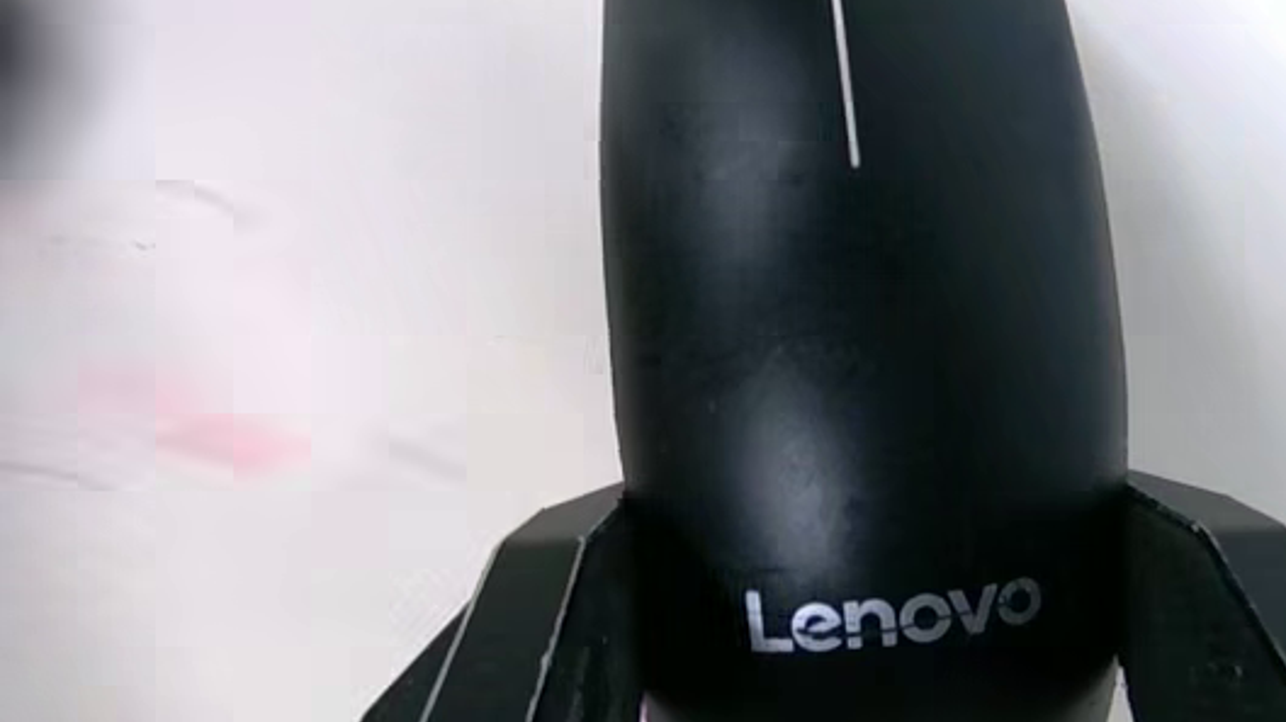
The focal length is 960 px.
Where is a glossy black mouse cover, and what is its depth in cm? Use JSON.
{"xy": [866, 348], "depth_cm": 8.3}
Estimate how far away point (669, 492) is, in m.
0.087
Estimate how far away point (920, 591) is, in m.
0.081
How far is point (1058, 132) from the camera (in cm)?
9.4
